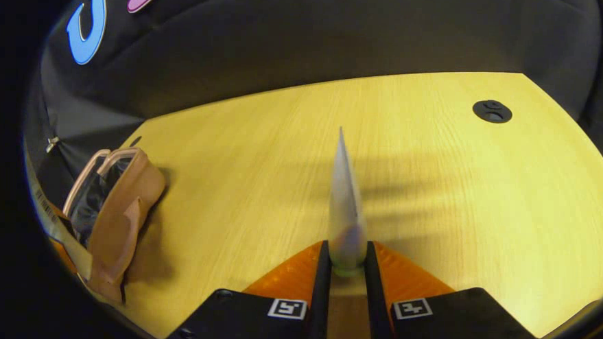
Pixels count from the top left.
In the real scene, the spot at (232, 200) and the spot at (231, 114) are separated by 22.0 cm, point to point.
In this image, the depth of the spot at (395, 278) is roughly 9.3 cm.
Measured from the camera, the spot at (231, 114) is 39.0 cm away.
